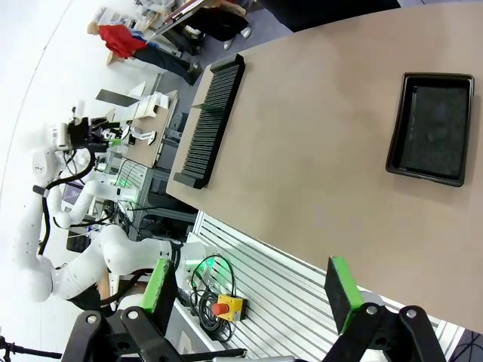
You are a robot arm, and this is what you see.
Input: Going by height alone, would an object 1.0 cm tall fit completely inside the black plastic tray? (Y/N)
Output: Y
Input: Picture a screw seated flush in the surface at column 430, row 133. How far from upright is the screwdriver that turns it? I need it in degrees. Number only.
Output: 1
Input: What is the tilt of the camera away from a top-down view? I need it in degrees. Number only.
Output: 53
